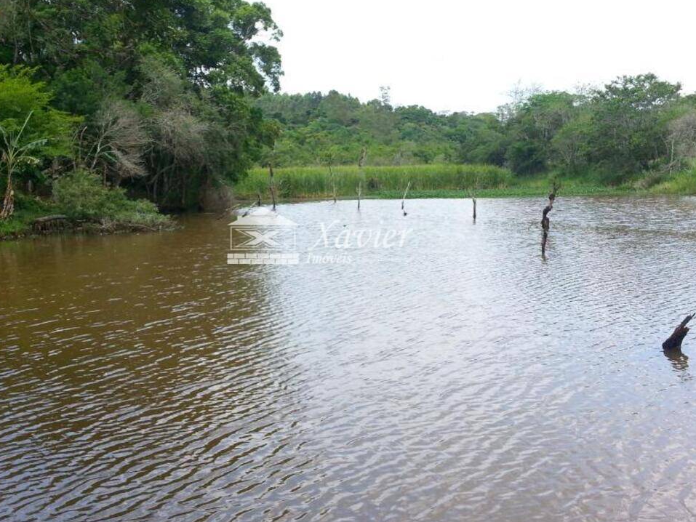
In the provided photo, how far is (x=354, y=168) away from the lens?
5721 cm

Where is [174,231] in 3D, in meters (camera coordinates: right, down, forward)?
(-6.94, -1.18, 28.21)

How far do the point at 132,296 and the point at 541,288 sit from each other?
881 centimetres

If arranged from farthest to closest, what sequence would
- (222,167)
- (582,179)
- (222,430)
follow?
1. (582,179)
2. (222,167)
3. (222,430)

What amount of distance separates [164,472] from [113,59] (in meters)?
6.75

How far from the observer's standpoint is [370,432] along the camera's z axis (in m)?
7.68

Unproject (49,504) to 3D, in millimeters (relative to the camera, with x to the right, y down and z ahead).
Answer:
(-2524, 2058, 5986)

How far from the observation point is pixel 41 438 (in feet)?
24.3

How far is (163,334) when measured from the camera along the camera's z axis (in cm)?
1176

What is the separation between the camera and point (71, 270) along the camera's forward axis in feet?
59.9

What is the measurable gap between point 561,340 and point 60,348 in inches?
306

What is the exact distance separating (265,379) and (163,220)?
817 inches

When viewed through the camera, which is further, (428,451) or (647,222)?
(647,222)

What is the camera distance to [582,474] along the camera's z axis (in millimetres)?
6677

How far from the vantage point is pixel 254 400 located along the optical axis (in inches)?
339

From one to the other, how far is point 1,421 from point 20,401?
0.62 meters

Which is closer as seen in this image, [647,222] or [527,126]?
[647,222]

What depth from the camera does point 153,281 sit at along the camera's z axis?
54.8 feet

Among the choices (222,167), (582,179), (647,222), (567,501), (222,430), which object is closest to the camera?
(567,501)

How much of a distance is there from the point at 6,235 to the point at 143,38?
60.6 feet

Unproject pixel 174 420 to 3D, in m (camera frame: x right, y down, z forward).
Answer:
(-1.95, 1.78, 7.95)

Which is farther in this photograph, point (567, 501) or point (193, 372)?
point (193, 372)

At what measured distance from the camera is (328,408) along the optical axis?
838 cm
